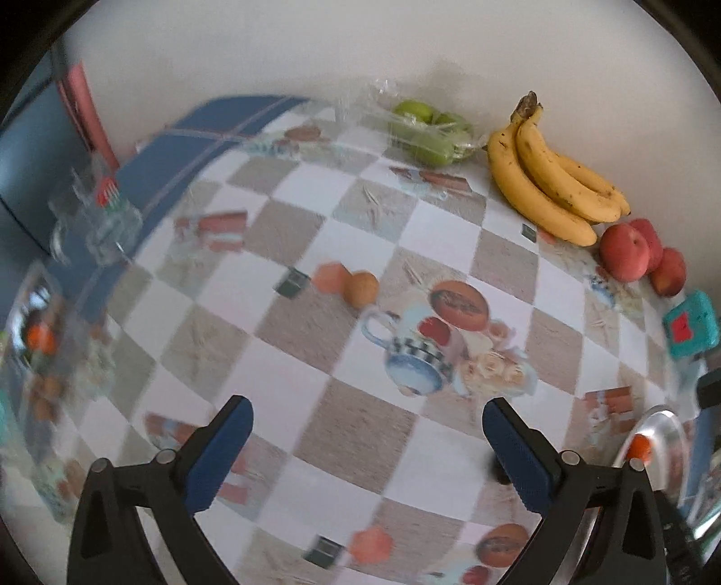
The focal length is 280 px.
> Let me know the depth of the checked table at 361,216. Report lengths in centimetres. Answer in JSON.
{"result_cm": 24}
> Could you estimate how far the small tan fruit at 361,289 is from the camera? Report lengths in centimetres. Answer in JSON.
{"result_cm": 19}
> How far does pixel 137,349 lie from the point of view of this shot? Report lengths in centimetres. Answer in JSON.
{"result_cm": 18}
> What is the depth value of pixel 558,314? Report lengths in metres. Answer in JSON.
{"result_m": 0.21}
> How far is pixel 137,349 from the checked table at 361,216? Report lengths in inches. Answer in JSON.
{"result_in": 9}
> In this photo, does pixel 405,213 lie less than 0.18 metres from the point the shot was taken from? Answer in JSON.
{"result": false}
